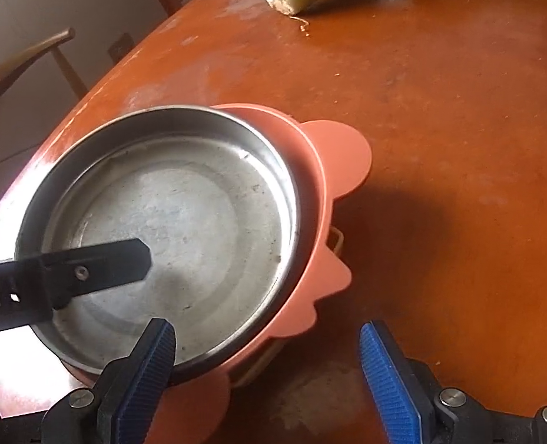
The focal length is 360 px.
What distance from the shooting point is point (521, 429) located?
6.0 cm

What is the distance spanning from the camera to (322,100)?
0.235 meters

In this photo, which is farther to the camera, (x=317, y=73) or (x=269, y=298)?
(x=317, y=73)

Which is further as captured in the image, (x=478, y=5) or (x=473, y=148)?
(x=478, y=5)

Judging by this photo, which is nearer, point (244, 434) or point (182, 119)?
point (244, 434)

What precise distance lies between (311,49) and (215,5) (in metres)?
0.199

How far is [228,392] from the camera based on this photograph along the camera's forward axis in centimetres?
11.0

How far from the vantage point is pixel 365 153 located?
15.2cm

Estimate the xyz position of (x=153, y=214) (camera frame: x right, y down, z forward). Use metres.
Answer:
(-0.056, -0.004, 0.164)

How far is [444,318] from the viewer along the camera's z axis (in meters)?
0.139

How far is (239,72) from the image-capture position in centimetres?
27.8

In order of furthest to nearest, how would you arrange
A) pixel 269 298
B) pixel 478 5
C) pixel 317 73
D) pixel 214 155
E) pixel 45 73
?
pixel 45 73 > pixel 478 5 > pixel 317 73 > pixel 214 155 > pixel 269 298

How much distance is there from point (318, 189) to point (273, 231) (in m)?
0.025

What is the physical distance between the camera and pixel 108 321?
0.457ft

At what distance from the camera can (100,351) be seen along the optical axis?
129 mm

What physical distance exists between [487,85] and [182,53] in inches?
10.86

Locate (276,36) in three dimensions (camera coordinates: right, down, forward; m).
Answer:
(0.003, -0.170, 0.303)

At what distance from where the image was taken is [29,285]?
0.269ft

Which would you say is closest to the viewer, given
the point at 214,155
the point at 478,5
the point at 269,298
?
the point at 269,298

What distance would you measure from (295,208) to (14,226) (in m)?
0.242

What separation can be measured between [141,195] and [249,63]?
17.1cm

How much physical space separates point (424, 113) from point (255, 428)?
0.200 meters

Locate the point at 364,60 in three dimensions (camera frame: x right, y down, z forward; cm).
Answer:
(7.0, -12.3, 25.3)
